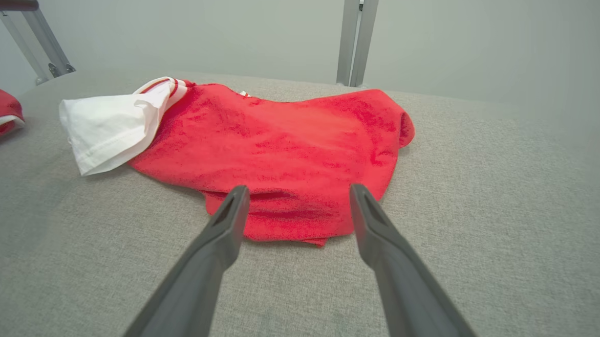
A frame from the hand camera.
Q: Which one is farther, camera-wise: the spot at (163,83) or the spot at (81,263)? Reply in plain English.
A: Between the spot at (163,83) and the spot at (81,263), the object deeper in the scene is the spot at (163,83).
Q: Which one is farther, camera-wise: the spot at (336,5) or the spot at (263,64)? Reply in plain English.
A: Between the spot at (336,5) and the spot at (263,64), the object deeper in the scene is the spot at (263,64).
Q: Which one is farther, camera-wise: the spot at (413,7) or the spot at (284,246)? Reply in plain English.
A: Between the spot at (413,7) and the spot at (284,246), the object deeper in the scene is the spot at (413,7).
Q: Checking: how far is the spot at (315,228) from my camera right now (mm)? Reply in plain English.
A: Relative to the camera, the spot at (315,228) sits at a depth of 197 millimeters.
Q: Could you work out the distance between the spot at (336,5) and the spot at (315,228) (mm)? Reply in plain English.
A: The spot at (315,228) lies at a distance from the spot at (336,5) of about 610 millimeters.
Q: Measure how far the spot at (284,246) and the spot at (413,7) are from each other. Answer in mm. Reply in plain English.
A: As the crow flies, the spot at (284,246) to the spot at (413,7) is 641 millimeters.
